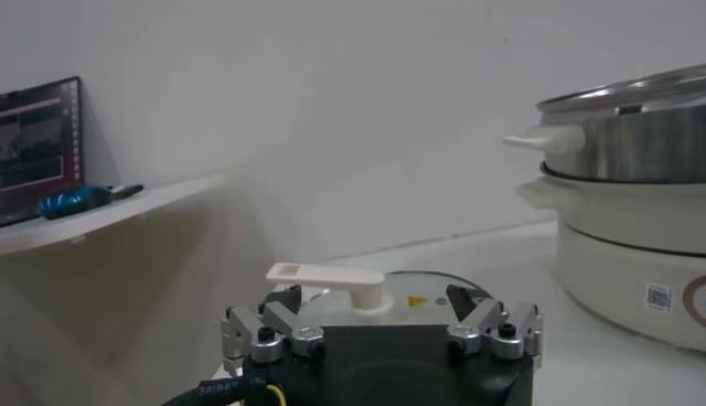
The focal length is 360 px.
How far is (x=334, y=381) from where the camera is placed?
13.5 cm

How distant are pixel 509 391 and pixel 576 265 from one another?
302 millimetres

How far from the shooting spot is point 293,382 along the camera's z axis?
136mm

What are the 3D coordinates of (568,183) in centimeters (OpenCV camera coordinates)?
(20.3, -2.2, 34.4)

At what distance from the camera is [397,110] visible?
2.116 feet

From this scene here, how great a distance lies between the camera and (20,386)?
897mm

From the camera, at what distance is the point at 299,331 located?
160mm

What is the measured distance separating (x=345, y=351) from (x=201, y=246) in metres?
0.68

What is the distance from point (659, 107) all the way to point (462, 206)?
42.4 centimetres

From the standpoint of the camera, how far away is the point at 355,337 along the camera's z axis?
16.8 centimetres

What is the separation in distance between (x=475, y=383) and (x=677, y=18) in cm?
72.8

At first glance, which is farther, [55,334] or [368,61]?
[55,334]

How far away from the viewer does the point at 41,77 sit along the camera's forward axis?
70.2 centimetres

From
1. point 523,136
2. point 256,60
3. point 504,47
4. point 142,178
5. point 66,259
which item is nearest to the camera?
point 523,136

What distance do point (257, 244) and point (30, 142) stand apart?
0.48m

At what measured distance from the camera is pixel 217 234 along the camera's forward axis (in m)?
0.74

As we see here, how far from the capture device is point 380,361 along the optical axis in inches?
5.78

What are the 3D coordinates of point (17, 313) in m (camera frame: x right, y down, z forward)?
(-0.794, 0.251, 0.841)

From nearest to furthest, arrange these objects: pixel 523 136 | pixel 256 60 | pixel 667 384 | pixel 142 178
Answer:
pixel 667 384, pixel 523 136, pixel 256 60, pixel 142 178

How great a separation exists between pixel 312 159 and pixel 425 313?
14.89 inches

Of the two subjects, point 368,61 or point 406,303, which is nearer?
point 406,303

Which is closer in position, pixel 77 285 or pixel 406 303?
pixel 406 303

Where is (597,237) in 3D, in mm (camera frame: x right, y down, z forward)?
(227, 29, 339)
